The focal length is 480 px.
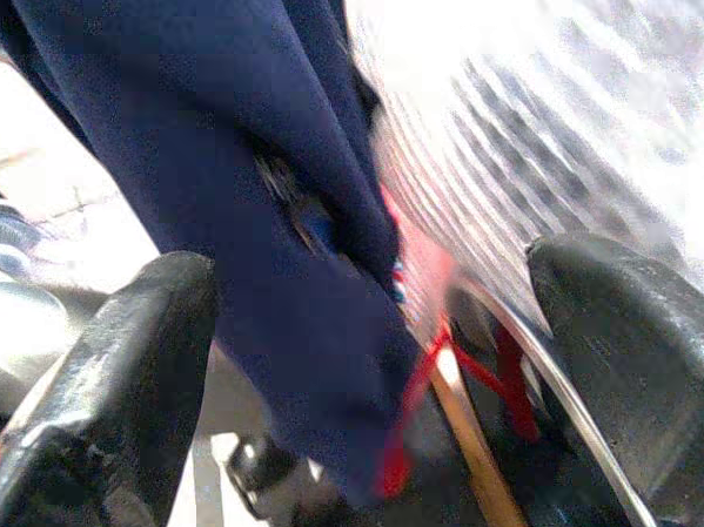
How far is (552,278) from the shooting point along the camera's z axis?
3.57 inches

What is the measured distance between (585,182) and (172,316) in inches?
3.72

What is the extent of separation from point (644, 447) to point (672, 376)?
13 mm

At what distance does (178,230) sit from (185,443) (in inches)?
2.39

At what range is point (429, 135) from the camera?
16.6 centimetres

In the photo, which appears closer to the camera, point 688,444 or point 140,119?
point 688,444

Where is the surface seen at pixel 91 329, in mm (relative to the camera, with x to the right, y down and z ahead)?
(-37, 9, 67)

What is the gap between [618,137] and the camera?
3.88 inches

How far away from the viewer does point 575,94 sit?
0.337 ft

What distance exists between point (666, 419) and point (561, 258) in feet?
0.102

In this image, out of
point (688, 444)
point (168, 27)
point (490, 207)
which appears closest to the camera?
point (688, 444)

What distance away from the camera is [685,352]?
64 mm

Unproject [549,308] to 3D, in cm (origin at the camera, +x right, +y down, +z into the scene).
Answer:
(4.0, 0.9, 9.7)

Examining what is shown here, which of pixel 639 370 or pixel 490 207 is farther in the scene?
pixel 490 207

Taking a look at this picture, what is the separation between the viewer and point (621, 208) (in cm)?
10.5

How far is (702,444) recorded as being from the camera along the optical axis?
6.1 cm

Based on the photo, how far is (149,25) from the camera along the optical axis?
0.094 metres

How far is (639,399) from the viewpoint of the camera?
72 millimetres

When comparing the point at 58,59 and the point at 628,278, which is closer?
the point at 628,278

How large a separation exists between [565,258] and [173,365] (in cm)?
6.9

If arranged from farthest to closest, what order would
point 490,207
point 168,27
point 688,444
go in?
1. point 490,207
2. point 168,27
3. point 688,444

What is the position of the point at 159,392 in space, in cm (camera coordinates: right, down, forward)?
(-2.7, 1.8, 6.7)

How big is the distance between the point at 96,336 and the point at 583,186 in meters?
0.105
